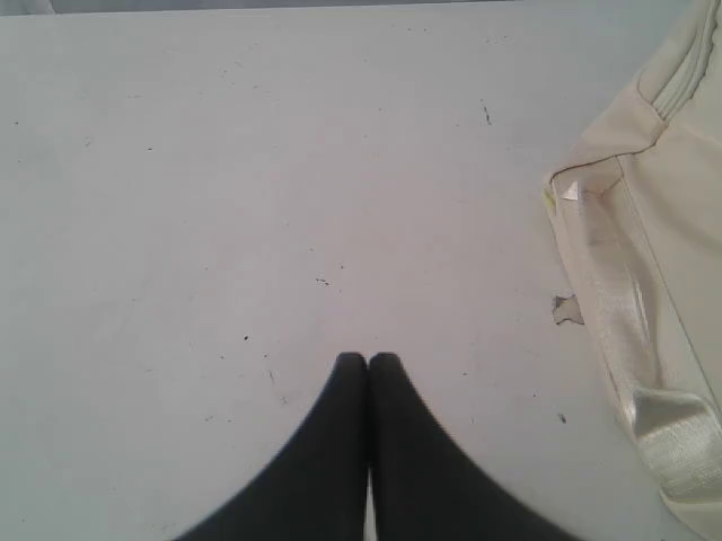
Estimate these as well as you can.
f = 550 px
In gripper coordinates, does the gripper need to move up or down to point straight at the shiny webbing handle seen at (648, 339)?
Down

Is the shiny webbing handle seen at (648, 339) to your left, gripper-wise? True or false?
False

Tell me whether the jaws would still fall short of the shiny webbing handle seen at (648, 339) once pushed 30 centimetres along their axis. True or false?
False

